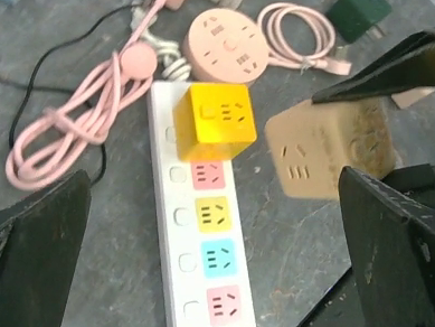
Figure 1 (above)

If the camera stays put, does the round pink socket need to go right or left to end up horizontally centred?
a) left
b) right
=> b)
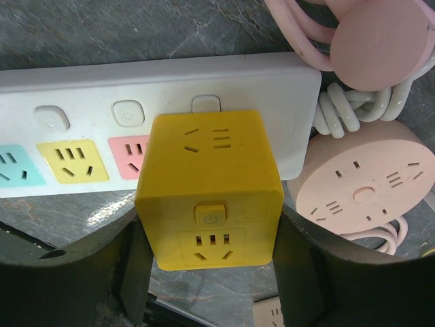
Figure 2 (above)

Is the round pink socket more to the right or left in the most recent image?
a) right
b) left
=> a)
